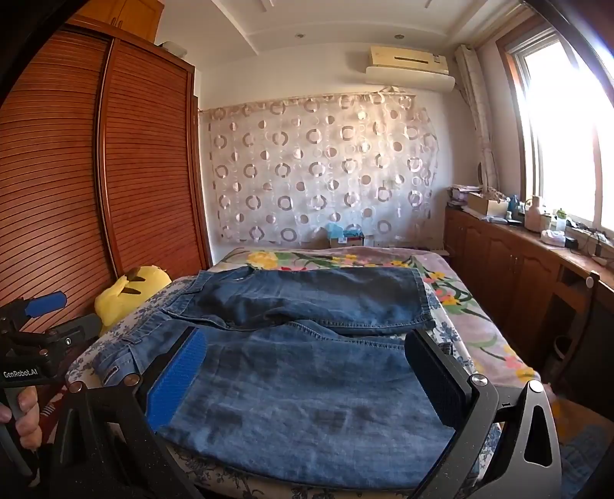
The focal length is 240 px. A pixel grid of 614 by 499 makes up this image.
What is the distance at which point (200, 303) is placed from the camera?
34.0cm

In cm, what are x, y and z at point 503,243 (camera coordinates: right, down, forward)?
(126.7, -13.6, 119.1)

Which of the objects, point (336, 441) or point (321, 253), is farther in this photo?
point (321, 253)

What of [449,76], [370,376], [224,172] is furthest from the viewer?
[224,172]

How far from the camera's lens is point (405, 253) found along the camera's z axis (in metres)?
1.479

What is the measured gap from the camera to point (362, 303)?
31.9 cm

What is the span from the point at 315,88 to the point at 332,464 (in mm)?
2492

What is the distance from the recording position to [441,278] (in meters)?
1.069

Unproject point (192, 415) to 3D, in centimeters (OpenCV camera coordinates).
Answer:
(-8.6, 11.5, 14.9)

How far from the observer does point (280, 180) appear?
2202 mm

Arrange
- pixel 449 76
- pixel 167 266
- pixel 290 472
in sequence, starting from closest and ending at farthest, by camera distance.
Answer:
pixel 290 472 < pixel 167 266 < pixel 449 76

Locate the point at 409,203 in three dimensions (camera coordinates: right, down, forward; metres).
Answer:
(0.954, -0.563, 2.057)

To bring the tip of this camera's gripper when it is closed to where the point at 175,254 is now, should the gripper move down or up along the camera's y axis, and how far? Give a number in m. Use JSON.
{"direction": "up", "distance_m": 0.097}

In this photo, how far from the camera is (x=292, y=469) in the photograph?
10.9 centimetres

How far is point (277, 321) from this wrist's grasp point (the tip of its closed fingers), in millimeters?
132

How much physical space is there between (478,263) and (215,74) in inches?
119.14

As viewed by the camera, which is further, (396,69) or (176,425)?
(396,69)

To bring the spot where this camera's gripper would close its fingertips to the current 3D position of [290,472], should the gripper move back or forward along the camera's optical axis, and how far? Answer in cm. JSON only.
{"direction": "back", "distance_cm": 2.3}

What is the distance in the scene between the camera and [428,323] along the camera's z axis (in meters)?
0.261

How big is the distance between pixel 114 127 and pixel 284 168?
1627 millimetres

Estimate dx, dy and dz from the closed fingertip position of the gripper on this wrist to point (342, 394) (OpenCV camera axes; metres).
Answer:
(0.028, 0.062, 0.040)

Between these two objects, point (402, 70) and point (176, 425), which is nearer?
point (176, 425)

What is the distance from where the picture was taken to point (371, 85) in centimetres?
178.4

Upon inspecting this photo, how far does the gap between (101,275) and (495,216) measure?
2.288 meters

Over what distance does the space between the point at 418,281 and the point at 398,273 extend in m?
0.033

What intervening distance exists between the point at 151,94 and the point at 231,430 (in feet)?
4.607

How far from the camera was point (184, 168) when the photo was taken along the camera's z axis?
1.280 meters
